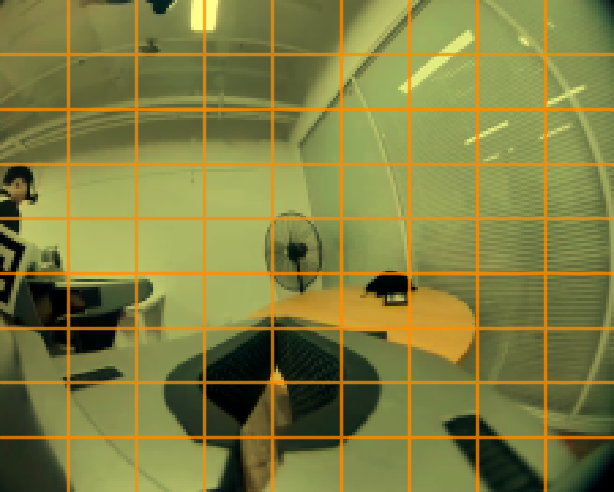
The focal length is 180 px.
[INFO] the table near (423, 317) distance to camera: 0.6m.
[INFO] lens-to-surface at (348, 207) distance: 1.5m.
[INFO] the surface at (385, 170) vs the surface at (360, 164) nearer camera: The surface at (385, 170).
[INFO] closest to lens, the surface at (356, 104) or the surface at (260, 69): The surface at (356, 104).
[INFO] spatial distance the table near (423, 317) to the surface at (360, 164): 1.2m.
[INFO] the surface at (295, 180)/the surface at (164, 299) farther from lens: The surface at (295, 180).
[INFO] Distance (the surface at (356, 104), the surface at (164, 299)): 2.5m.
